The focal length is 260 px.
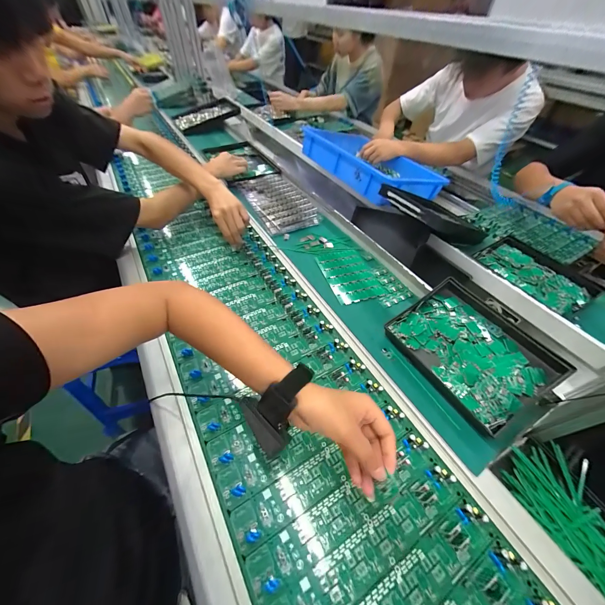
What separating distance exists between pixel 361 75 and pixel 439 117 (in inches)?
23.35

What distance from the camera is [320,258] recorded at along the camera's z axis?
2.167 ft

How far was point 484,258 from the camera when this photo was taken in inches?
25.23

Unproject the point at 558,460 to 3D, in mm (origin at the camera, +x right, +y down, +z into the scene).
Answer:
(460, 284, 469)

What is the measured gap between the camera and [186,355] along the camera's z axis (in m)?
0.477

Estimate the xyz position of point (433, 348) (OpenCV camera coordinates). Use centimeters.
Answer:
(23.7, 8.3, 47.2)

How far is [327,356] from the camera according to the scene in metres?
0.480

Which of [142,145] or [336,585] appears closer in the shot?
[336,585]

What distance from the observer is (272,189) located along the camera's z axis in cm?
85.8

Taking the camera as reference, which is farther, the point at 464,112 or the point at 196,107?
the point at 196,107

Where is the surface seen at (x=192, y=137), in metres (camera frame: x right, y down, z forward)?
(-0.563, -0.844, 1.336)

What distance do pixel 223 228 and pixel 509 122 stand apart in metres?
0.996

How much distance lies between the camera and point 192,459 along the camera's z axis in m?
0.356

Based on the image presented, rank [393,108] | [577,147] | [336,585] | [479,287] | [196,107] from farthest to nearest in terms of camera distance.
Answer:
[196,107] → [393,108] → [577,147] → [479,287] → [336,585]

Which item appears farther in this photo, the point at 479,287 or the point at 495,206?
the point at 495,206

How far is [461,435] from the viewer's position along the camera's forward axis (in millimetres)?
400

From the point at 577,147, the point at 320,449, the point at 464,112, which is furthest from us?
the point at 464,112

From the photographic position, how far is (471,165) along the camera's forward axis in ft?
3.242

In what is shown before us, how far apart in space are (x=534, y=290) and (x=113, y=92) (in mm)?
2897

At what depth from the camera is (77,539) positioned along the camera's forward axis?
22.5 cm

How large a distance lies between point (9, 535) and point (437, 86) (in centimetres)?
150.3

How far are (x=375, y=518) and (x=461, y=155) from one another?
1141mm

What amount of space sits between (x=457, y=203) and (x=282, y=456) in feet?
4.087
